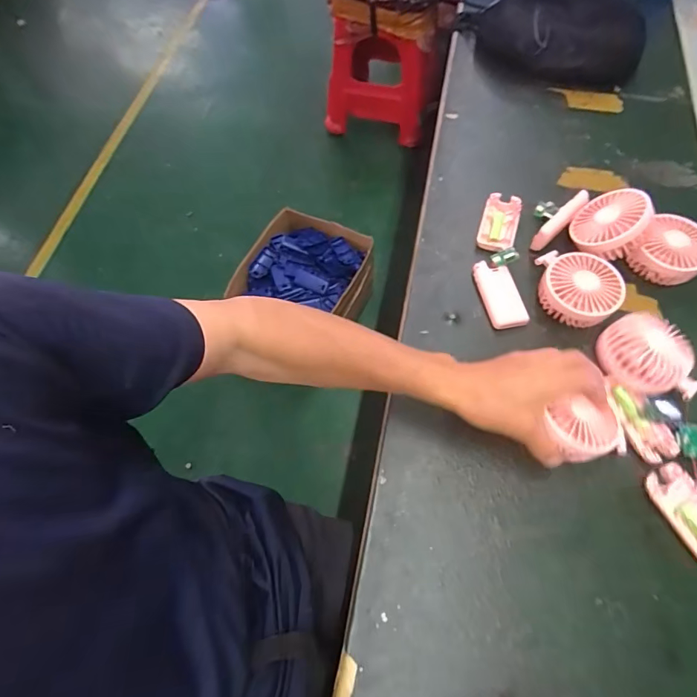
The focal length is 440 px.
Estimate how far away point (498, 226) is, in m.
0.581
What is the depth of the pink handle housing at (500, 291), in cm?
53.3
